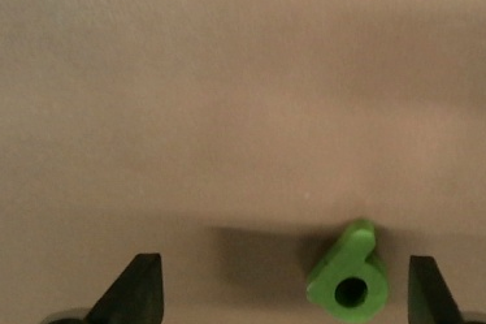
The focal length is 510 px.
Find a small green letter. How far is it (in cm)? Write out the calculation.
Position in the image: (347, 283)
Endpoints: (329, 252), (387, 300)
Span in the image = sqrt((387 - 329)**2 + (300 - 252)**2) = 75 px
Physical span ~ 2.5 cm
Distance from the camera = focal length * physical span / span in the image = 510 * 2.5 / 75 = 17.0 cm
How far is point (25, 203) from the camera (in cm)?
17.7
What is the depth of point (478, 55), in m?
0.154
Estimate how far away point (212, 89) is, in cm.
16.2
